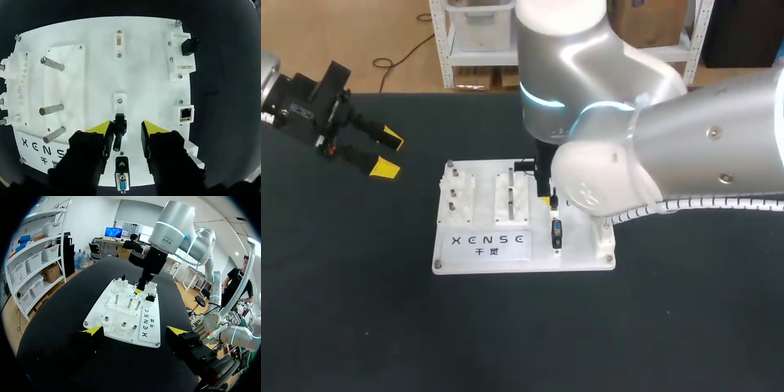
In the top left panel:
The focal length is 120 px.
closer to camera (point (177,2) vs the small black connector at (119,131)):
The small black connector at (119,131)
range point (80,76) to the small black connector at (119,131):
8.2 cm
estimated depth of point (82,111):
13.7 cm
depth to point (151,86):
14.3 cm
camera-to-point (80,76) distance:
13.5 cm
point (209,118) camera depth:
15.7 cm
